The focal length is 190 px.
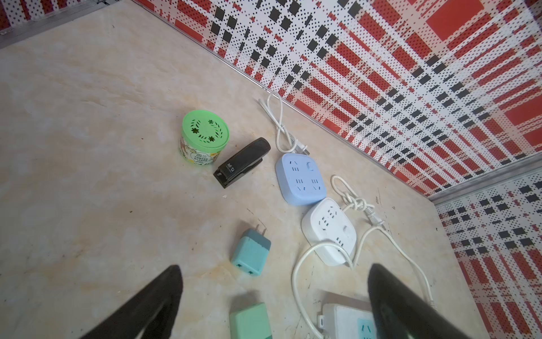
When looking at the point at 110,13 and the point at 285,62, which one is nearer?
the point at 110,13

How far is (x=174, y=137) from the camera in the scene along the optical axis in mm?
306

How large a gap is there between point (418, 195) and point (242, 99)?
0.712m

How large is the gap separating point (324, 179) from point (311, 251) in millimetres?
175

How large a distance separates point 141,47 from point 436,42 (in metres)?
0.625

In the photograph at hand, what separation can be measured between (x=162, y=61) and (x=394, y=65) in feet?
1.761

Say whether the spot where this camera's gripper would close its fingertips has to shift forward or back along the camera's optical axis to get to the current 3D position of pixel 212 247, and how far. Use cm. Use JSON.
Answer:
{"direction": "forward", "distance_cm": 16.6}

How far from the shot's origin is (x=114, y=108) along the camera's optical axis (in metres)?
0.278

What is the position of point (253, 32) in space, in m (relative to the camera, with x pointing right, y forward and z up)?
(-0.053, 0.468, 0.310)

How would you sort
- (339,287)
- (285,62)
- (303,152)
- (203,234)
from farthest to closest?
(285,62) > (303,152) > (339,287) > (203,234)

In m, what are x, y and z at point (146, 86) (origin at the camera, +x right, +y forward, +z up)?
(-0.220, 0.324, 0.129)

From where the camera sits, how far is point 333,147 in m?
0.555

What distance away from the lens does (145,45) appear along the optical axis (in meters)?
0.366

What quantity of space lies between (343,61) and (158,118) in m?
0.447

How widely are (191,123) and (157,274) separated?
18.3 cm

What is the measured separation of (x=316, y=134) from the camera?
54.2cm

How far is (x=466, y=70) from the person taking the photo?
1.520ft

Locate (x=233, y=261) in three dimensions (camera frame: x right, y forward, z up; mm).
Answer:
(-56, 254, -117)

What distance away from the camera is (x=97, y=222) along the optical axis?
21.0 centimetres

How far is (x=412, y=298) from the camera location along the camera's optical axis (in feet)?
0.231

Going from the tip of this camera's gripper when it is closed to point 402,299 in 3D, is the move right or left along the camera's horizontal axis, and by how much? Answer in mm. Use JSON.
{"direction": "right", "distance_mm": 48}

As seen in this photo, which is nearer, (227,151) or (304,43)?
(227,151)

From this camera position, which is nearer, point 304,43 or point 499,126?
point 304,43

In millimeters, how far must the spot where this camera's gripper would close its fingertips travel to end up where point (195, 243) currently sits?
193

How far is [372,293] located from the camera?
9.2 cm

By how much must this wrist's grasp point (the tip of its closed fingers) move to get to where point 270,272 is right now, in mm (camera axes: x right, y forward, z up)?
(-7, 191, -96)

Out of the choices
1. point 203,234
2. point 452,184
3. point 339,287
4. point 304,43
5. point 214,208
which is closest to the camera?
point 203,234
